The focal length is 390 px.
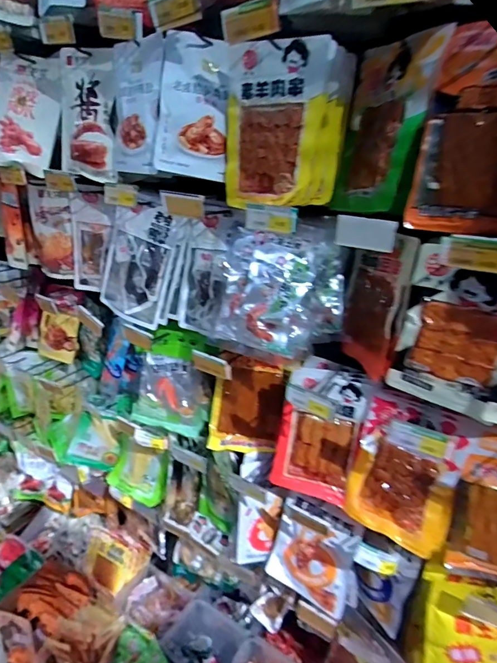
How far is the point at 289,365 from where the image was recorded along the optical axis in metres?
0.943

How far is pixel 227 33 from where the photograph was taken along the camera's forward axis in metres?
0.550

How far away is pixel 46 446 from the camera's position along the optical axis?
1.250 metres

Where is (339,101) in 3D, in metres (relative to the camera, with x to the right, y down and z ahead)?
(0.147, -0.373, 0.622)

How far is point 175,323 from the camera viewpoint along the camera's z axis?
90.7 centimetres

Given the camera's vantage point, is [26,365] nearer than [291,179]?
No

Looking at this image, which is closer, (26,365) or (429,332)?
(429,332)

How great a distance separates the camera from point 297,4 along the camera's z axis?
0.572 metres

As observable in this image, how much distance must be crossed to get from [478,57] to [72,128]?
78.0cm

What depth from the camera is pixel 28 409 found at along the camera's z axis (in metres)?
1.347

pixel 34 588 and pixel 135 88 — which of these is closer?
pixel 135 88

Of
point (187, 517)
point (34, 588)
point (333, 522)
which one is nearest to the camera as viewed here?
point (333, 522)

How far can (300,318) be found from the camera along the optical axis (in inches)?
27.59

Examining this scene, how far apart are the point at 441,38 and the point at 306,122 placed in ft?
0.639

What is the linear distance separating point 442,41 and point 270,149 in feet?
0.880

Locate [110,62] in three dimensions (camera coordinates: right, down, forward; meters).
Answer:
(-0.273, -0.534, 0.753)

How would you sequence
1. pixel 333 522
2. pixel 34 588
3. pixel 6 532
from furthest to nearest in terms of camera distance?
pixel 6 532, pixel 34 588, pixel 333 522

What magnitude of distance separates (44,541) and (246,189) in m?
1.486

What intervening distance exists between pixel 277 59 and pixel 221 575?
3.837 ft

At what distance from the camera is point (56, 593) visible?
1.225 metres

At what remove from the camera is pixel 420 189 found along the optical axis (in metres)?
0.585

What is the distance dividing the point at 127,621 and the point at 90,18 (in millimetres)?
1498

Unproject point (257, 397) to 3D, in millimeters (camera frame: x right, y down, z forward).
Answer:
(21, 162, 966)
